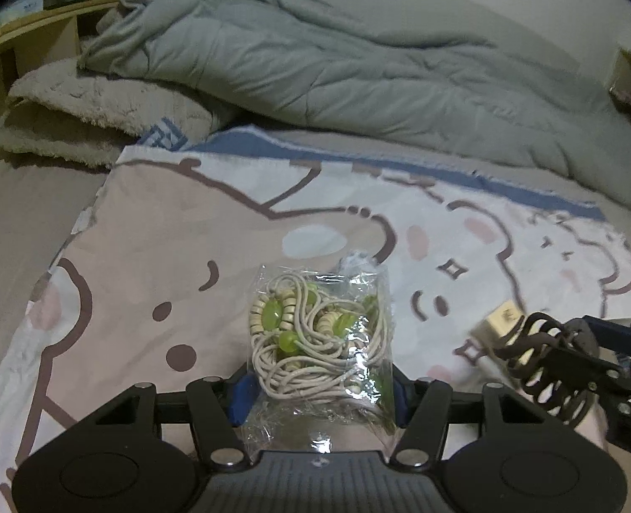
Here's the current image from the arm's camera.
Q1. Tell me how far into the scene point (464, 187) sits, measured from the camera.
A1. 43.4 centimeters

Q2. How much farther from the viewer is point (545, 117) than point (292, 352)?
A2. 44.7 centimeters

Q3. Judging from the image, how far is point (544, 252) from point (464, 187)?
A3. 15.6 centimeters

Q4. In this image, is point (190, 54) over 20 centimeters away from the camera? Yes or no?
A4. Yes

